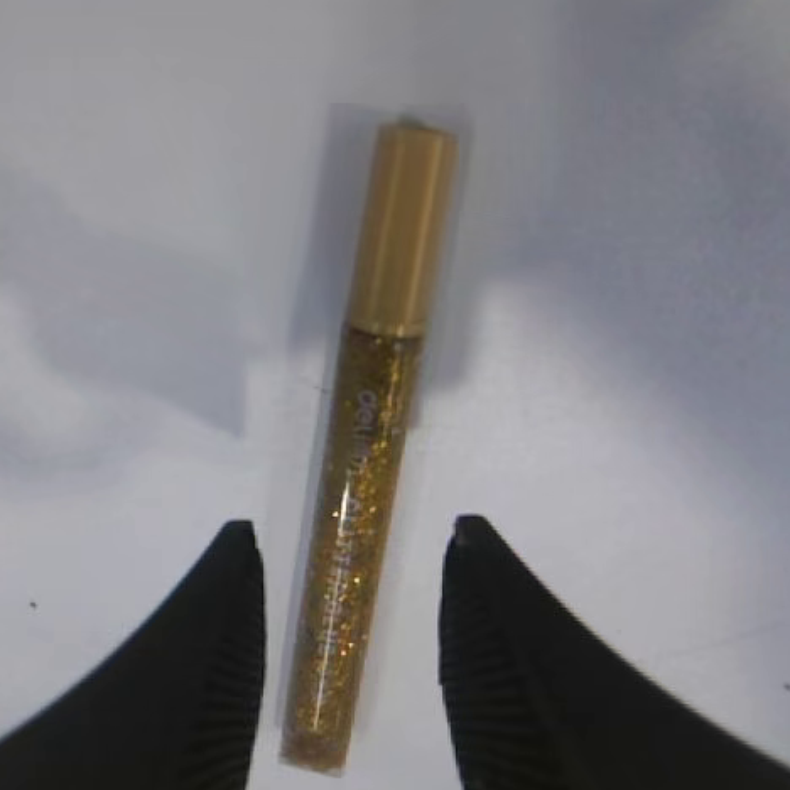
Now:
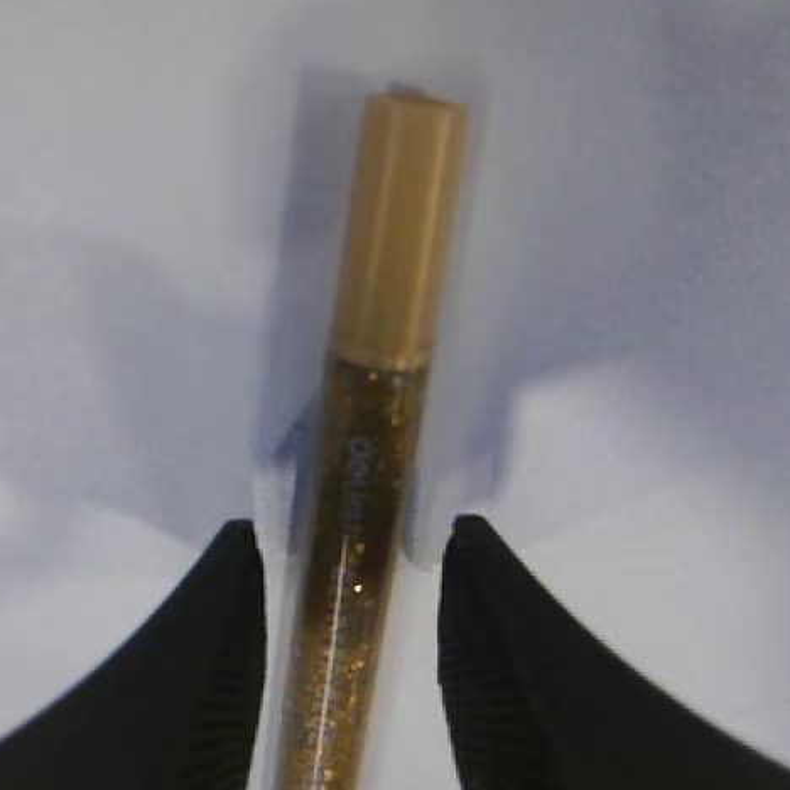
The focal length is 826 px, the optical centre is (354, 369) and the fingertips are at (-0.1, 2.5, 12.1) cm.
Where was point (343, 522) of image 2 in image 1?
[352, 460]
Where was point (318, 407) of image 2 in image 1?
[334, 365]
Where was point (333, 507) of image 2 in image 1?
[344, 448]
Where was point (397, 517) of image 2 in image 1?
[396, 459]
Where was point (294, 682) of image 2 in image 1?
[307, 602]
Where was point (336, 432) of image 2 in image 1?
[348, 387]
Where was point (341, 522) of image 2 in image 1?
[351, 460]
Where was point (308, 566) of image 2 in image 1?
[322, 497]
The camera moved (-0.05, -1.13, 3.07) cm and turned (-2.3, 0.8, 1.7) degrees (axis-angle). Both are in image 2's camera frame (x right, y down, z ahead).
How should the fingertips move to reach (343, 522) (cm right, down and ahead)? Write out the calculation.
In image 1: (352, 460)
Lens distortion: small
With the camera's turn undone = (352, 460) rotated by (2.3, -0.8, -1.7) degrees = (343, 427)
Shift in y = 427 - 522 = -95 px
Pixels from centre = 427 - 369 = 58 px
Depth = (focal length × move down - pixels from centre × move ahead) / shift = (826 × (-1.13) - 58 × 3.07) / (-95) = (-933.38 - 178.06) / (-95) = -1111.44 / (-95) = 11.7 cm
Right of the camera = (x - centre x) × depth / focal length = (343 - 354) × 11.7 / 826 = -0.2 cm
Down from the camera = (y - centre y) × depth / focal length = (522 - 369) × 11.7 / 826 = 2.2 cm
Offset = (right, down, depth) - fingertips = (-0.2, 2.2, 11.7) - (-0.1, 2.5, 12.1) = (-0.1, -0.3, -0.4) cm
Would closing now pinch that exact spot? yes
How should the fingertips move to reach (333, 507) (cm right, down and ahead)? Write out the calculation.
In image 1: (344, 448)
Lens distortion: small
With the camera's turn undone = (344, 448) rotated by (2.3, -0.8, -1.7) degrees = (334, 415)
Shift in y = 415 - 507 = -92 px
Pixels from centre = 415 - 369 = 46 px
Depth = (focal length × move down - pixels from centre × move ahead) / shift = (826 × (-1.13) - 46 × 3.07) / (-92) = (-933.38 - 141.22) / (-92) = -1074.6 / (-92) = 11.7 cm
Right of the camera = (x - centre x) × depth / focal length = (333 - 354) × 11.7 / 826 = -0.3 cm
Down from the camera = (y - centre y) × depth / focal length = (507 - 369) × 11.7 / 826 = 2.0 cm
Offset = (right, down, depth) - fingertips = (-0.3, 2.0, 11.7) - (-0.1, 2.5, 12.1) = (-0.2, -0.5, -0.4) cm
Would closing now pinch that exact spot? yes
